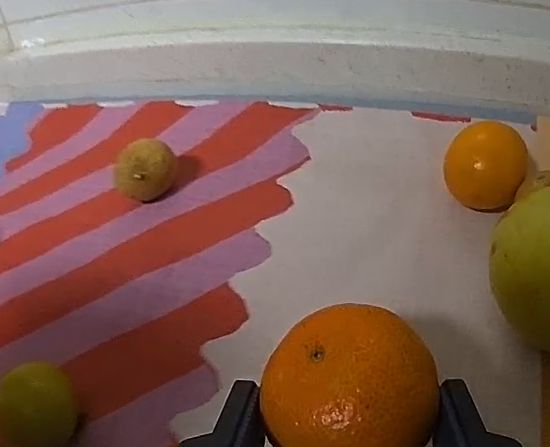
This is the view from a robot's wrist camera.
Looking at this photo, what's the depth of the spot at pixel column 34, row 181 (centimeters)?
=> 25.6 centimeters
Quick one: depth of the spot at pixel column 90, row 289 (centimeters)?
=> 19.2 centimeters
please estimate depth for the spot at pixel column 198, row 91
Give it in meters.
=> 0.260 meters
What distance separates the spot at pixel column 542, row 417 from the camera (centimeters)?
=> 12.7 centimeters
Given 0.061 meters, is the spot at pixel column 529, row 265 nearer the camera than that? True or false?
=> false
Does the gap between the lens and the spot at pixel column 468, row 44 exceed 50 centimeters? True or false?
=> false
